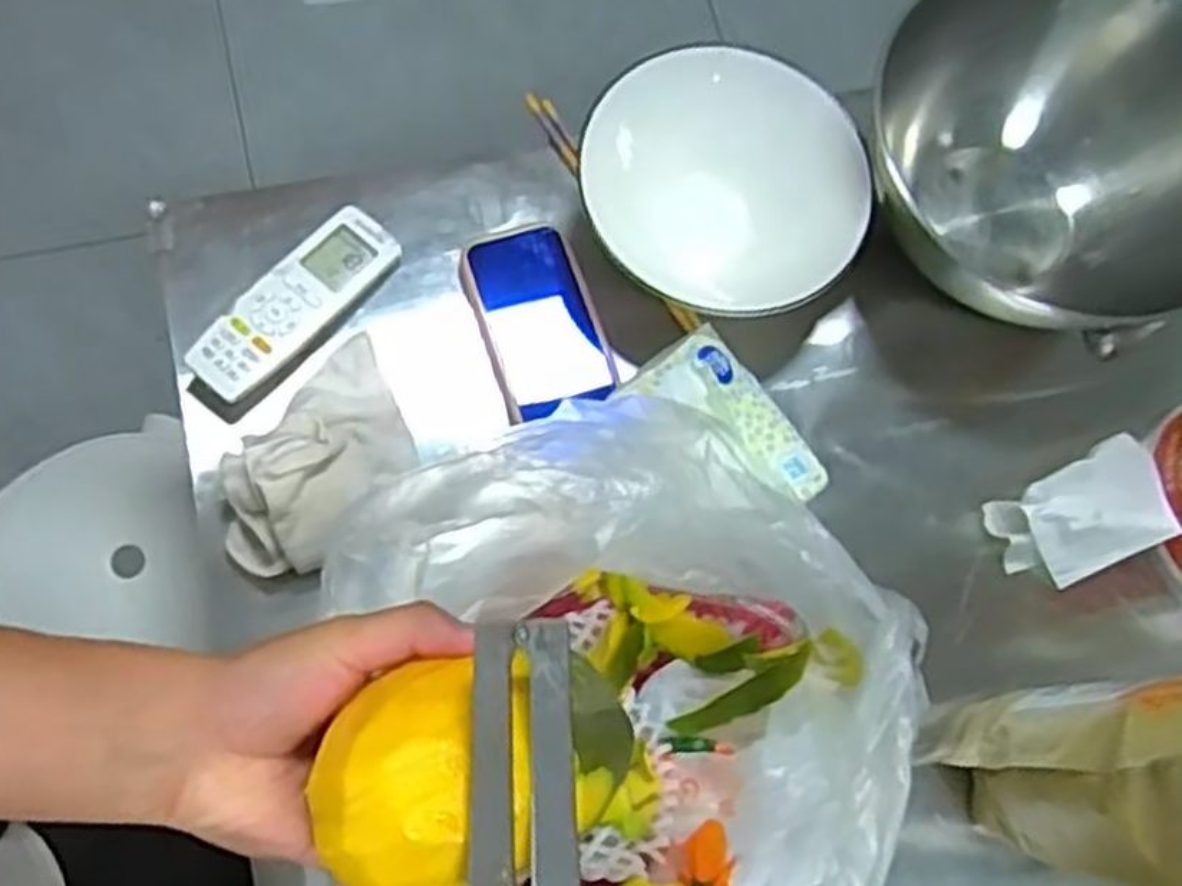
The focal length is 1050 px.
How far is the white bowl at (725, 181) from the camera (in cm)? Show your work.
Endpoints: (579, 185), (874, 186)
Physical size ≈ 20.1 cm
Size in the image = √((874 − 579)² + (186 − 185)²) = 295 px
Depth = focal length × physical size / size in the image = 1050 × 20.1 / 295 = 71.5 cm
